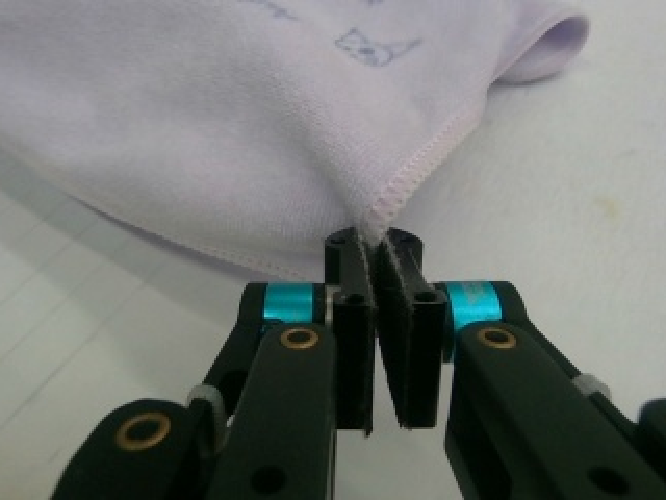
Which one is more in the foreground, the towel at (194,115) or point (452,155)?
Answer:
the towel at (194,115)
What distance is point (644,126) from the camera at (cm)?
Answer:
about 19.4 cm
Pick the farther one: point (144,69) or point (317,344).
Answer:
point (144,69)
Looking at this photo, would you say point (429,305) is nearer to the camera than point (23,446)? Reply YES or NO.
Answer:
YES
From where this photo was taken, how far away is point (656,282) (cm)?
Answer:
about 15.2 cm
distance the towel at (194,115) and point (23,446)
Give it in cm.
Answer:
about 11.3 cm
